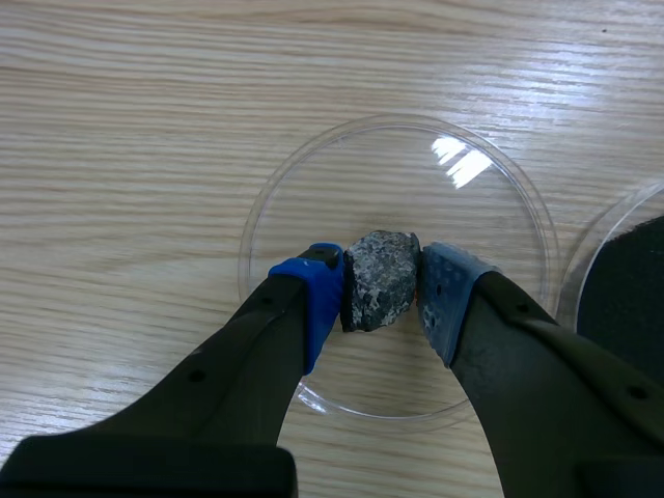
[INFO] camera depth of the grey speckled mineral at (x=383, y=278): 129 millimetres
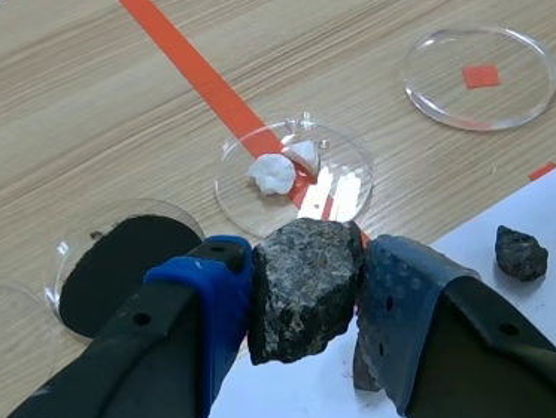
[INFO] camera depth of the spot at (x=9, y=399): 272 millimetres
